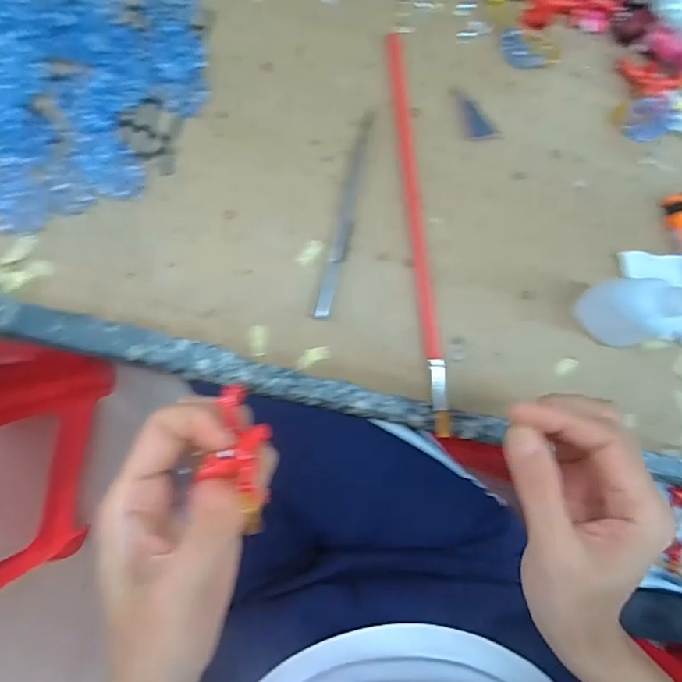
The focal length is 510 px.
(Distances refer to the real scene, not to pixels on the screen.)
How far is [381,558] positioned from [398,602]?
0.034m

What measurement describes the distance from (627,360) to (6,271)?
0.403 m

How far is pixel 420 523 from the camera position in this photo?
42.1 cm

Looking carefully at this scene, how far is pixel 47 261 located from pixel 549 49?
0.344 metres

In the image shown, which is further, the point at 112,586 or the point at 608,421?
the point at 608,421

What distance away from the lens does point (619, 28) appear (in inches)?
13.88

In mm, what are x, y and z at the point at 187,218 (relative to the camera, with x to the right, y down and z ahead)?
(-95, -76, 315)

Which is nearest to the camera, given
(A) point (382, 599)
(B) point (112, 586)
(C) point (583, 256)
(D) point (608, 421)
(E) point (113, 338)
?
(B) point (112, 586)

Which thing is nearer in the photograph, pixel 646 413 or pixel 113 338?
pixel 113 338

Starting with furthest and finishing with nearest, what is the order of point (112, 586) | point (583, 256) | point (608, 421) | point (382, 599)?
point (382, 599)
point (583, 256)
point (608, 421)
point (112, 586)

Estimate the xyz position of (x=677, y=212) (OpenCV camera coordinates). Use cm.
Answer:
(23.4, -8.9, 35.3)

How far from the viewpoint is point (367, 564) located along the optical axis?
1.387 feet

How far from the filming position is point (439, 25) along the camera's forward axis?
340mm

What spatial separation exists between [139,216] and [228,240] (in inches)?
2.15

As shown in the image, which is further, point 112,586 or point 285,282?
point 285,282

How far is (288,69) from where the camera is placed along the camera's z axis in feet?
1.064

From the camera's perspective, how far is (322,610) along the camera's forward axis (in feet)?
1.349

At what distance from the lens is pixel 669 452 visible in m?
0.356

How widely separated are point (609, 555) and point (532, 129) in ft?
0.869

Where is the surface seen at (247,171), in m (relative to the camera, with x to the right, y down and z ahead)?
(-0.059, -0.108, 0.322)

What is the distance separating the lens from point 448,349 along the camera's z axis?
1.089 feet

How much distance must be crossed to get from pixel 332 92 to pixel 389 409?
20.9 centimetres

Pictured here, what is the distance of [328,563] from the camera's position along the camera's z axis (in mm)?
426
